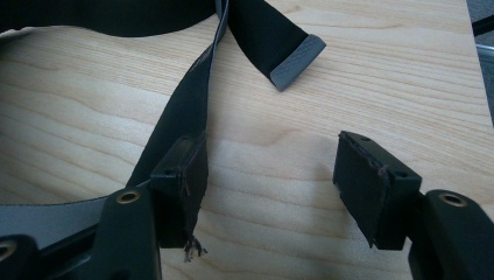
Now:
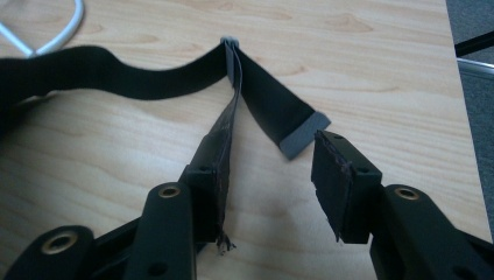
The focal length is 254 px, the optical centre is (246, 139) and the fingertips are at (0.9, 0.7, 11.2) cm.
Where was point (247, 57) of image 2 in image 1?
out of view
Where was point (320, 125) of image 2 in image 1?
[314, 49]
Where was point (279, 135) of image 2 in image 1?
[268, 66]
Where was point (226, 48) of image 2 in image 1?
out of view
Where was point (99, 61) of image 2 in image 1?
out of view
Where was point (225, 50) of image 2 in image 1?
out of view
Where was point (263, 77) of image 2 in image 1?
[252, 2]
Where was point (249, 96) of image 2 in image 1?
[236, 24]
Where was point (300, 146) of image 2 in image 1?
[291, 76]
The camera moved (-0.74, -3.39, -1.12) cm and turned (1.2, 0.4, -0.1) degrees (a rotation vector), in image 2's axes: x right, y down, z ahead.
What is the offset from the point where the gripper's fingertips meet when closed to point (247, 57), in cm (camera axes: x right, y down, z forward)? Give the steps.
Match in image 1: out of view, so can't triangulate
Depth ≈ 14.3 cm
Right of the camera = (x − centre x) × depth / focal length = (247 − 246) × 14.3 / 254 = 0.1 cm
Down from the camera = (y − centre y) × depth / focal length = (57 − 139) × 14.3 / 254 = -4.6 cm
From the fingertips = (right, down, depth) − fingertips = (0.1, -4.6, 14.3) − (0.9, 0.7, 11.2) = (-0.8, -5.3, 3.1) cm
If I closed now, would that point be between the fingertips? no
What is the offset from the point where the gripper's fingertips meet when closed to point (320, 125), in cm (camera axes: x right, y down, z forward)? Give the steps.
Match in image 1: (314, 49)
Lens distortion: small
With the camera's turn undone = (314, 49) rotated by (-1.2, -0.4, 0.1) degrees = (312, 55)
Shift in y = 55 − 125 = -70 px
Pixels from centre = 55 − 139 = -84 px
Depth = (focal length × move down − pixels from centre × move ahead) / shift = (254 × (-3.39) − (-84) × (-1.12)) / (-70) = (-861.06 − 94.08) / (-70) = -955.14 / (-70) = 13.6 cm
Right of the camera = (x − centre x) × depth / focal length = (320 − 246) × 13.6 / 254 = 4.0 cm
Down from the camera = (y − centre y) × depth / focal length = (125 − 139) × 13.6 / 254 = -0.7 cm
From the fingertips = (right, down, depth) − fingertips = (4.0, -0.7, 13.6) − (0.9, 0.7, 11.2) = (3.1, -1.4, 2.4) cm
If I closed now, would that point be between the fingertips? no
